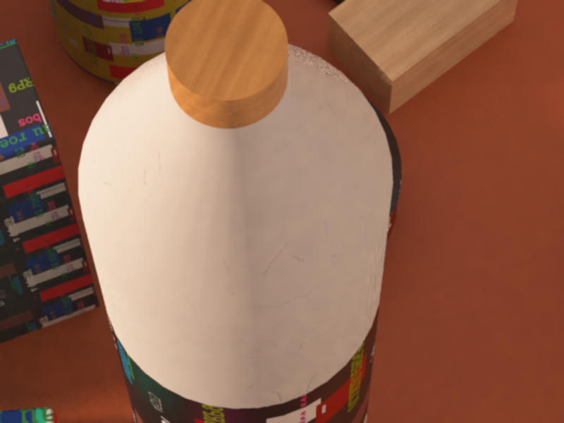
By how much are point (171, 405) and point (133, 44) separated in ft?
0.666

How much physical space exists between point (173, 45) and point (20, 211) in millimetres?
211

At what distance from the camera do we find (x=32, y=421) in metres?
0.741

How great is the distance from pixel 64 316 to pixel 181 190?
0.279 m

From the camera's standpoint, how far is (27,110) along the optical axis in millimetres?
643

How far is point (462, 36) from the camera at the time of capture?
80.6cm

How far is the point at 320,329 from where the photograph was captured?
562mm

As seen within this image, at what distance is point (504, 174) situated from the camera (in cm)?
80.7

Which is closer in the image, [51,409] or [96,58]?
[51,409]

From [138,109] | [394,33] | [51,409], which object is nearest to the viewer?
[138,109]

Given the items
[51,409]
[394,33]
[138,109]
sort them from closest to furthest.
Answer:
[138,109] → [51,409] → [394,33]

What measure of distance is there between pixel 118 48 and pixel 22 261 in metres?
0.111

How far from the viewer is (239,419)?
61.8 cm

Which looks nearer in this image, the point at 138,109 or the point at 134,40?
the point at 138,109

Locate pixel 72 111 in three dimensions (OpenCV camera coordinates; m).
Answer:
(-0.087, -0.042, 0.820)

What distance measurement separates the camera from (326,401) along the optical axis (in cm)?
63.1

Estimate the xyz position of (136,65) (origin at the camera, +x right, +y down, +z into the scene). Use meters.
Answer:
(-0.059, -0.059, 0.798)

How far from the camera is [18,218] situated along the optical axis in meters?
0.683

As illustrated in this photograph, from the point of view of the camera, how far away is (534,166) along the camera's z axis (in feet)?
2.653

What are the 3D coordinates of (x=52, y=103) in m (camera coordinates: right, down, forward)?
(-0.095, -0.045, 0.821)

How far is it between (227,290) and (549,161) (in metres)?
0.309

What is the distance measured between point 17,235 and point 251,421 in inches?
4.94
